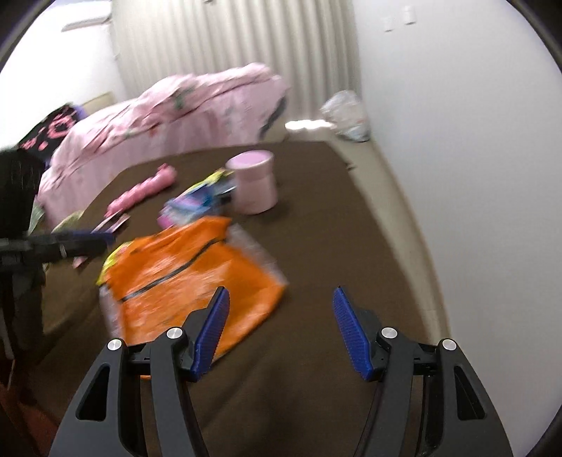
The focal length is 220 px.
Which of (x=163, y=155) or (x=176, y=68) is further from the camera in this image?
(x=176, y=68)

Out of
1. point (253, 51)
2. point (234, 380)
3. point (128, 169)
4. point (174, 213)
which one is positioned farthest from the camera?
point (253, 51)

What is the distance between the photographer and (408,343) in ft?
0.21

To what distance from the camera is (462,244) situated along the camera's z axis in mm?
494

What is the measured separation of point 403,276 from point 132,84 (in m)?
3.27

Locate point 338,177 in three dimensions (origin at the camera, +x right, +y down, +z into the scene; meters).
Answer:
(0.091, -0.096, 0.331)

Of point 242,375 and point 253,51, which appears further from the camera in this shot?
point 253,51

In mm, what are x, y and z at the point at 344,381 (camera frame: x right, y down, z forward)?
(43, 100, 122)

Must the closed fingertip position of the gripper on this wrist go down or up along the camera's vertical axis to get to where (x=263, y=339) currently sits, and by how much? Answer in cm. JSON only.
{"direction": "down", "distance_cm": 4.1}

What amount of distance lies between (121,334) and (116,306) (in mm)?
34

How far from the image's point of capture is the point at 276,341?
15.1 centimetres

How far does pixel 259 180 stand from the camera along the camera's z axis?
25.2 centimetres

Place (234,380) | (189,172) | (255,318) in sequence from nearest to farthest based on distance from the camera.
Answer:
(234,380)
(255,318)
(189,172)

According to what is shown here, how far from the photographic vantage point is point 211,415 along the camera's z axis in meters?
0.11

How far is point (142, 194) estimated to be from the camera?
1.042ft

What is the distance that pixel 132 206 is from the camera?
314 millimetres

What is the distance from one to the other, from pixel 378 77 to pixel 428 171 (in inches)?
35.85

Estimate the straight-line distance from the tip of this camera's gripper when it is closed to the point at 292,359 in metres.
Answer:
0.05

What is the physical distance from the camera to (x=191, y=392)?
0.12 meters

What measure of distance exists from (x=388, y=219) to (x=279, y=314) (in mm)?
943

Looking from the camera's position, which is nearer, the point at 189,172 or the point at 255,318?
the point at 255,318

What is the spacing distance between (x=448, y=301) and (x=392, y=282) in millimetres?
624

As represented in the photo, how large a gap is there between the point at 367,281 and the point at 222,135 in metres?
0.57

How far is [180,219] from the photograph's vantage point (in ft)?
0.82

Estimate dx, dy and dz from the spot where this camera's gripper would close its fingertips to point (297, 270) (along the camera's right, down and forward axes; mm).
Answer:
(14, -5, 72)

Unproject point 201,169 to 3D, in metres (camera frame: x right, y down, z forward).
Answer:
(-0.155, -0.130, 0.385)

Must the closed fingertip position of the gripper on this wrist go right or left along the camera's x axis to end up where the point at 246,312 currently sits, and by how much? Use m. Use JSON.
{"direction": "left", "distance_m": 0.029}
